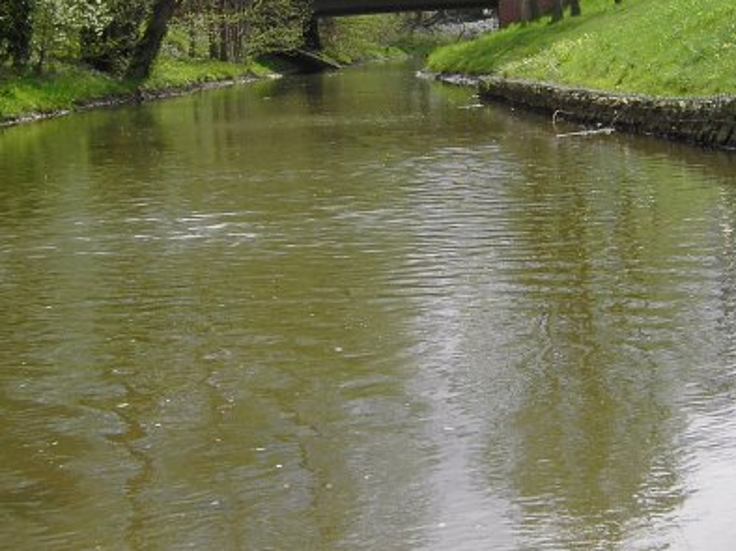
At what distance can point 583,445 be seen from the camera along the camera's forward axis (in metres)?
5.64

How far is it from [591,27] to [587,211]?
24.2 metres

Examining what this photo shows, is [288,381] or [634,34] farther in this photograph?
[634,34]

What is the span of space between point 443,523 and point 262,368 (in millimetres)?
2380

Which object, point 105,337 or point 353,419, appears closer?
point 353,419

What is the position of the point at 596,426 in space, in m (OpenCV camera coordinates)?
(0.98, 0.65, 5.89)

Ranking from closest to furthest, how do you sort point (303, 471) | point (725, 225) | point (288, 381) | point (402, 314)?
point (303, 471)
point (288, 381)
point (402, 314)
point (725, 225)

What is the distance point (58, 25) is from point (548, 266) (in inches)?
997

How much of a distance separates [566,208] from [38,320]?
18.9ft

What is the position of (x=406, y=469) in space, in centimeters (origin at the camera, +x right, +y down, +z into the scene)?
(15, 76, 541)

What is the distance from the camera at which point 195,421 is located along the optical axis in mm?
6150

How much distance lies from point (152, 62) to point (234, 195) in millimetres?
28890

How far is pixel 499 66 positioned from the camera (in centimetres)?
3993

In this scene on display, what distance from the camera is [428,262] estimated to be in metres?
9.92

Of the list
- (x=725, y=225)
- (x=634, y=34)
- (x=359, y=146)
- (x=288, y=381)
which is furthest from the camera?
(x=634, y=34)

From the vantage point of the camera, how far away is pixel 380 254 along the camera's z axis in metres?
10.3

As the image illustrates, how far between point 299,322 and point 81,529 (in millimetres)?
3332

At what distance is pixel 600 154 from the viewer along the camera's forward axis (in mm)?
17794

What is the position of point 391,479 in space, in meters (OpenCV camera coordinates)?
(0.09, 0.78, 5.30)

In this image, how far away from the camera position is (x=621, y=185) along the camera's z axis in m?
14.1

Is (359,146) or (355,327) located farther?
(359,146)

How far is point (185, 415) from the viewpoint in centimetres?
624

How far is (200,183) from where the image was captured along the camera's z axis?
15.8 meters
